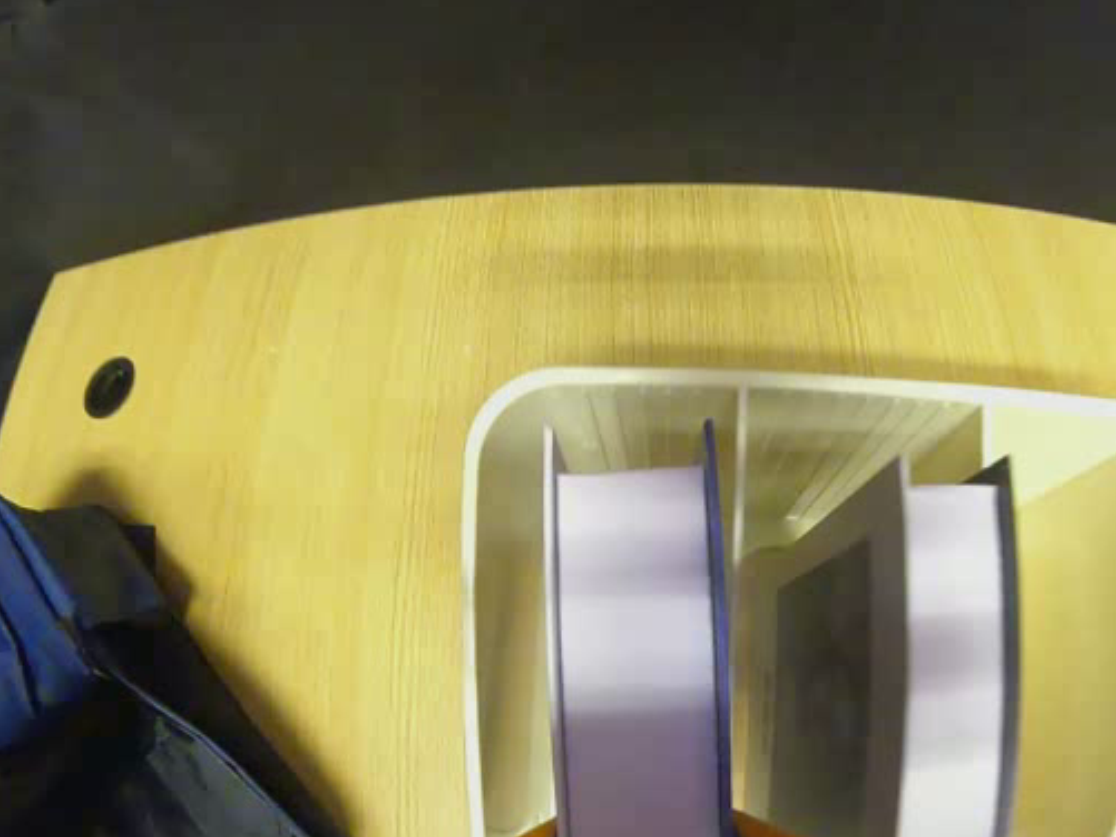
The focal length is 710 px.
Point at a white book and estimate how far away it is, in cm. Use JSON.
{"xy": [631, 530], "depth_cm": 15.5}
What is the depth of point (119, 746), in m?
0.343
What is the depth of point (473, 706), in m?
0.240
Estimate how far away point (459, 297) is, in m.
0.432
